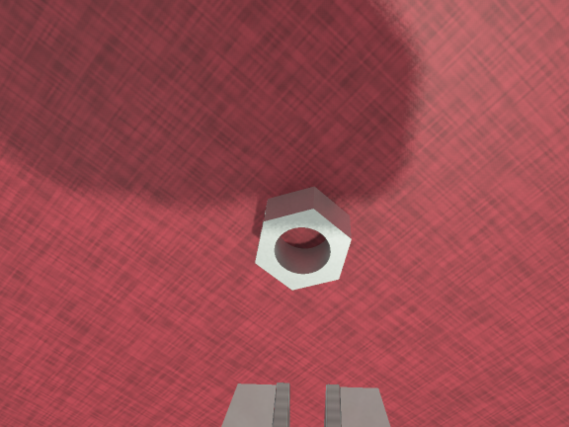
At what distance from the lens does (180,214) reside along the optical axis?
17.5 centimetres

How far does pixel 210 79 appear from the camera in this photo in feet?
0.501

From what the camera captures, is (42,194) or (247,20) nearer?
(247,20)

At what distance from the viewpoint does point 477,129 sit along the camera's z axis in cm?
15.5

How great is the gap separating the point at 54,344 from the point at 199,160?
0.316 ft

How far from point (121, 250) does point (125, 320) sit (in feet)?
0.100

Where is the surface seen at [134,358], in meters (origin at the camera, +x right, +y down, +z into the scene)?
(-0.055, 0.054, 0.209)

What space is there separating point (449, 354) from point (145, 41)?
144 mm

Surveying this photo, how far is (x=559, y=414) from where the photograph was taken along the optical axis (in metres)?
0.211

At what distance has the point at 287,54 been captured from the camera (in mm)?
148

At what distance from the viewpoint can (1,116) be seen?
162mm

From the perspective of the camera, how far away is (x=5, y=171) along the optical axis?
172mm

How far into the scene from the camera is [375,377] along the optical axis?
0.206 m

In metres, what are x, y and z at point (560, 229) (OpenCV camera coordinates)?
(0.085, 0.005, 0.169)

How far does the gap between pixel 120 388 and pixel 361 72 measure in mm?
151

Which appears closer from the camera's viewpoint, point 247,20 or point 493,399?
point 247,20

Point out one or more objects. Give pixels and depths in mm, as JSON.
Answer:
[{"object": "nut", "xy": [305, 260], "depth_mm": 173}]
